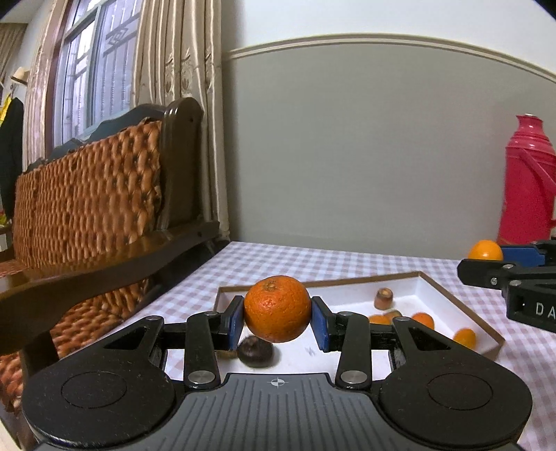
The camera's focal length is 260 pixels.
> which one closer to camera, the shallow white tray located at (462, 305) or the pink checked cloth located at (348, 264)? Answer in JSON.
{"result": "shallow white tray"}
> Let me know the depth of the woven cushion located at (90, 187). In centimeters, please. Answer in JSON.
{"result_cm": 64.5}
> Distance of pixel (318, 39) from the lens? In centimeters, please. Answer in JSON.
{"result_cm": 52.2}
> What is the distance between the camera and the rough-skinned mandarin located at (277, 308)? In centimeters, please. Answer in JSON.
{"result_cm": 13.1}
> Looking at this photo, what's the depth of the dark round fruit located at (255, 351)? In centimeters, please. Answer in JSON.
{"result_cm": 26.4}
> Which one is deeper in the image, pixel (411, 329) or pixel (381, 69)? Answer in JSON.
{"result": "pixel (381, 69)"}
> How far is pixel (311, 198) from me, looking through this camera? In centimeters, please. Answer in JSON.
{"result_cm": 65.7}
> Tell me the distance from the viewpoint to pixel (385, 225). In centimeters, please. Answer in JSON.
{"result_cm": 61.1}
